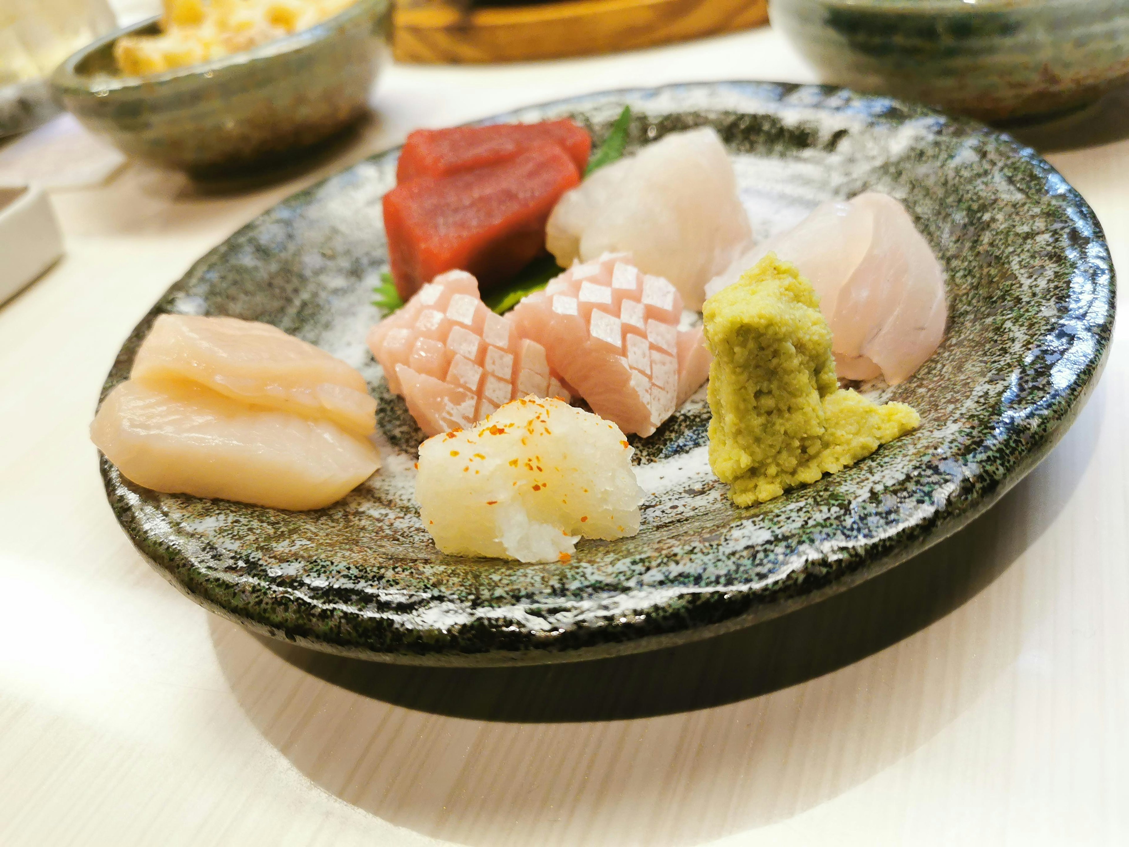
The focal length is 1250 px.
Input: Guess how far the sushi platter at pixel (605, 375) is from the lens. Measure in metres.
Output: Depth: 0.252 metres.
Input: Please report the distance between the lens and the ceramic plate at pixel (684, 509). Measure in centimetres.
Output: I'd estimate 22.6 centimetres.
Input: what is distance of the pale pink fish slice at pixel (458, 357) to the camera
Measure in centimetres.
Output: That's 25.4 centimetres.
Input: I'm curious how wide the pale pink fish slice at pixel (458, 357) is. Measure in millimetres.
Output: Probably around 33 millimetres.
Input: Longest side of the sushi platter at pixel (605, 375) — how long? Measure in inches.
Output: Somewhere around 7.7 inches.
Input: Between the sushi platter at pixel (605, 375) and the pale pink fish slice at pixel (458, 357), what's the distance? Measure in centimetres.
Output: Roughly 3.0 centimetres.
